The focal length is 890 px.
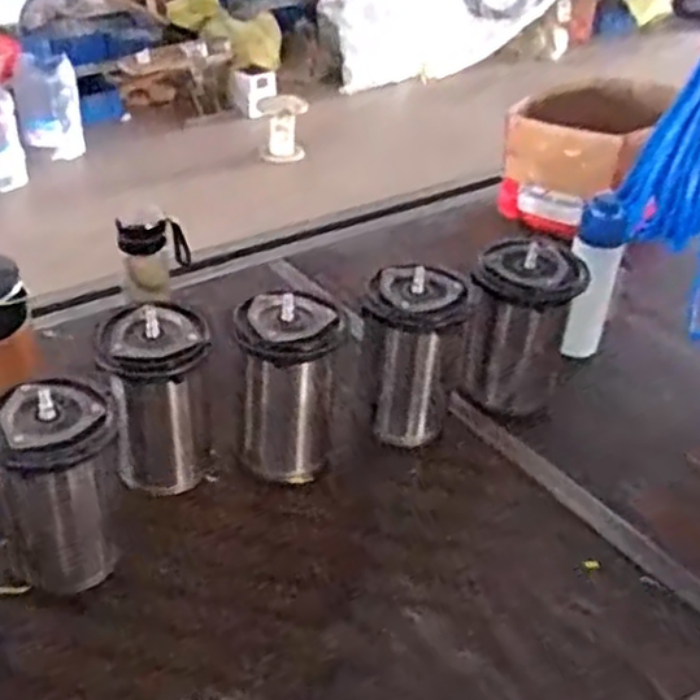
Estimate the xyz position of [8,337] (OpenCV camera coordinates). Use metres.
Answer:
(-0.419, -0.015, 1.045)

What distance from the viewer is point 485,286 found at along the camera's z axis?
3.868 ft

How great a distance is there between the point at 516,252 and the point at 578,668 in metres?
0.51

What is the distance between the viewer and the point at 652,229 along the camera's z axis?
1.06m

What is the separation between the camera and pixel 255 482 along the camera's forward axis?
1.13m

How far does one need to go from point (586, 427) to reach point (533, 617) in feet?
1.13

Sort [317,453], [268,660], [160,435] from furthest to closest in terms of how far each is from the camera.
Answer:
[317,453], [160,435], [268,660]

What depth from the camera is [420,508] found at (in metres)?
1.17

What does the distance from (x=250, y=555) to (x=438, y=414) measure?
314mm

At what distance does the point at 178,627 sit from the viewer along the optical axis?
0.94 meters

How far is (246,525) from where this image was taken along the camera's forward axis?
1121 mm

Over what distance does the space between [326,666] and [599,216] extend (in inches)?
28.25

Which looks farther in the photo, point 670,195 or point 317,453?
point 317,453

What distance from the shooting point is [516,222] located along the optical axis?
180.8 centimetres

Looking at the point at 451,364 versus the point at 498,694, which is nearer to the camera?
the point at 498,694

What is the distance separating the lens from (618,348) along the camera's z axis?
1.44 metres

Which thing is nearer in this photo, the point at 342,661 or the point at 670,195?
the point at 342,661

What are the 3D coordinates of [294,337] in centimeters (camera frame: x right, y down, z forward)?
(-6.5, -1.4, 100.2)

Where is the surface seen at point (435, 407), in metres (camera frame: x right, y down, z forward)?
(0.110, 0.076, 1.203)

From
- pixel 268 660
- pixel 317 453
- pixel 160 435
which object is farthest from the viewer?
pixel 317 453

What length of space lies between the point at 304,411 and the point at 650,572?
42.4 centimetres

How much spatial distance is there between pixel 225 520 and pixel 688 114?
2.301 ft

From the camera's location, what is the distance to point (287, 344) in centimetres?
100.6
